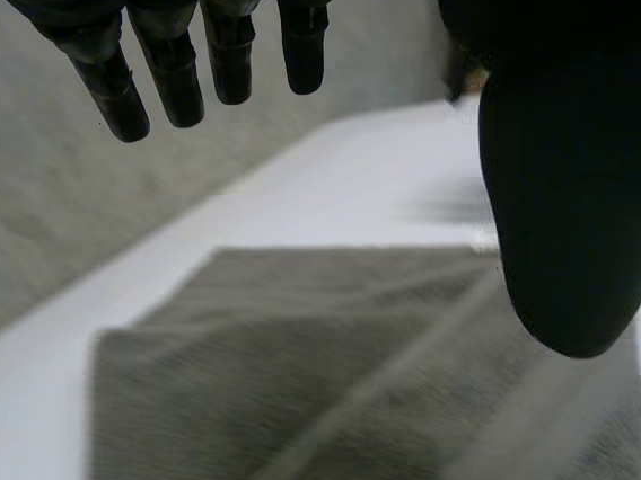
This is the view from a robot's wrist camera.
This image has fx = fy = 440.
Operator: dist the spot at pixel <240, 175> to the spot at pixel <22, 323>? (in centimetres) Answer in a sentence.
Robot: My estimate is 42.2 cm.
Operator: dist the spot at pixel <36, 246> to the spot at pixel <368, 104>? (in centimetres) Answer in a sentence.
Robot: My estimate is 76.0 cm.
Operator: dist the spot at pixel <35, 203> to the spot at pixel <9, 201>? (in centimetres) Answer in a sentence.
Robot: My estimate is 3.0 cm.
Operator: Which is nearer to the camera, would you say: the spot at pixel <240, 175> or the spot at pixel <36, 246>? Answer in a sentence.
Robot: The spot at pixel <36, 246> is closest.
